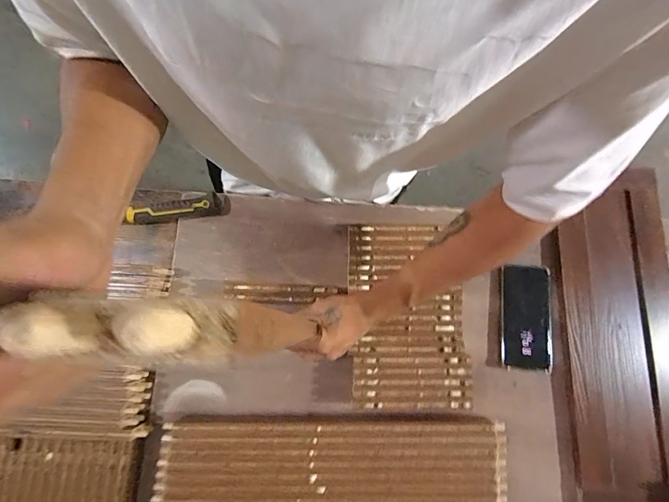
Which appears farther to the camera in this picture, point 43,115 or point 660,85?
point 43,115

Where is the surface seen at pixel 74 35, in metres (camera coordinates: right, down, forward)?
(-0.196, -0.162, 0.260)

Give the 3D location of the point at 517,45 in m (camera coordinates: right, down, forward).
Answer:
(0.099, -0.111, 0.187)

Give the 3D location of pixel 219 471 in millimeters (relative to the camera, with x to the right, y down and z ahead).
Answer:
(-156, 298, 467)

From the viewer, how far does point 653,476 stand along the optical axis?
19.41 inches

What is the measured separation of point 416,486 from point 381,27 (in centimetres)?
53.5

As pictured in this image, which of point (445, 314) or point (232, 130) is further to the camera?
point (445, 314)

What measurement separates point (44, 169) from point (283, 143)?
1655mm

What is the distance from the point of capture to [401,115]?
237mm

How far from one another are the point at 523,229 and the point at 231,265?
416 millimetres

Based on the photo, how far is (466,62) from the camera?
19.4 cm

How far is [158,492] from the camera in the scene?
0.467 m

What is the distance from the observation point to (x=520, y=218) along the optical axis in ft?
1.163

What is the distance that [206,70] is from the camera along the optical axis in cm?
22.4

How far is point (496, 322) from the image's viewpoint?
1.797ft

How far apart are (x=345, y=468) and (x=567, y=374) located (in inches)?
14.23

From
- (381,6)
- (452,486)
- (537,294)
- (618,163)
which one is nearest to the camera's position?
(381,6)

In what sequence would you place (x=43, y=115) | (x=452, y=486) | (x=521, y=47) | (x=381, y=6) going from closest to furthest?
(x=381, y=6), (x=521, y=47), (x=452, y=486), (x=43, y=115)

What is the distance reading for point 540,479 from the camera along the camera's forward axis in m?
0.502

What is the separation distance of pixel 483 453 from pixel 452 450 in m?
0.042

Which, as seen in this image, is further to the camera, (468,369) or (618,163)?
(468,369)

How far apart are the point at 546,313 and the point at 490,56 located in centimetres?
47.9

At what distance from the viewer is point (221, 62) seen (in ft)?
0.698
